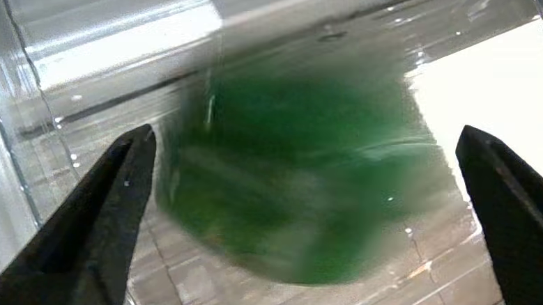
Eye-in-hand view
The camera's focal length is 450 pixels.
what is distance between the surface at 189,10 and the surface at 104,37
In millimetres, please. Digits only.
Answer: 53
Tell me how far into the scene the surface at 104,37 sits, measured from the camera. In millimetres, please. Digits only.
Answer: 258
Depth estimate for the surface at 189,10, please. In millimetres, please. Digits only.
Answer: 274
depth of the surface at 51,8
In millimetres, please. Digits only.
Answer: 250
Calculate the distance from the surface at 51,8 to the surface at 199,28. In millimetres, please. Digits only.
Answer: 83
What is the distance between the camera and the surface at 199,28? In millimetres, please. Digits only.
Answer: 276
